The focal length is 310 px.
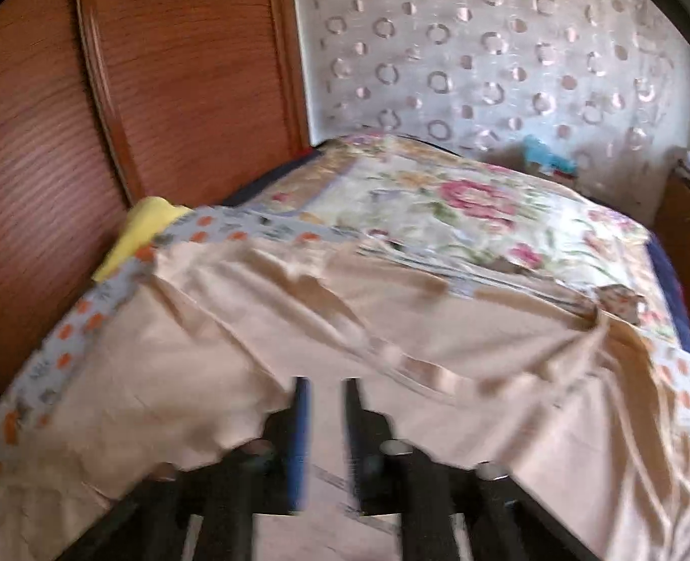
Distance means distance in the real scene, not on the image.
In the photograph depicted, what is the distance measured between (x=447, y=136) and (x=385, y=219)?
3.967ft

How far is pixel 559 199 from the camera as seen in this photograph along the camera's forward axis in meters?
0.853

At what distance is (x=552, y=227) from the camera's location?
722mm

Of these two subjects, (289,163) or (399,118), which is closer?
(289,163)

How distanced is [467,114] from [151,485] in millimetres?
1867

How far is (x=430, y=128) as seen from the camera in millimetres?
1616

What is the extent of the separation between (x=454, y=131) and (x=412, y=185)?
3.260 ft

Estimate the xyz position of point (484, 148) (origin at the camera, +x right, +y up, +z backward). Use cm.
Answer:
(78.6, 75.6, -153.9)

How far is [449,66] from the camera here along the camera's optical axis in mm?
1331

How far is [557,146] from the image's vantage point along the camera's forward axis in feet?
4.292

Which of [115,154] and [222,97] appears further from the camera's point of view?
[222,97]

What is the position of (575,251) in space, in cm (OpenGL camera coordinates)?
(59.0, 8.7, -64.1)

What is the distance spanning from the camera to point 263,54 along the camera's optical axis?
0.816 m

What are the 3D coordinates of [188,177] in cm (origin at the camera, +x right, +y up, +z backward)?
(-42.0, 29.1, -75.0)

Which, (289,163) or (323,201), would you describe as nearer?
(323,201)

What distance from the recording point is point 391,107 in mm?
1635

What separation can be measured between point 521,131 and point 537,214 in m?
0.963

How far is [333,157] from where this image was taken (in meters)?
0.983

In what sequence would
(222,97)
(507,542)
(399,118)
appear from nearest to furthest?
1. (507,542)
2. (222,97)
3. (399,118)

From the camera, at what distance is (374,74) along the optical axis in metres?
1.539

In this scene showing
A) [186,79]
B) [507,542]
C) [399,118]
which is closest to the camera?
[507,542]

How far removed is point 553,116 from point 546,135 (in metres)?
0.124

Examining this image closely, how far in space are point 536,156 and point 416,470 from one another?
68.36 inches
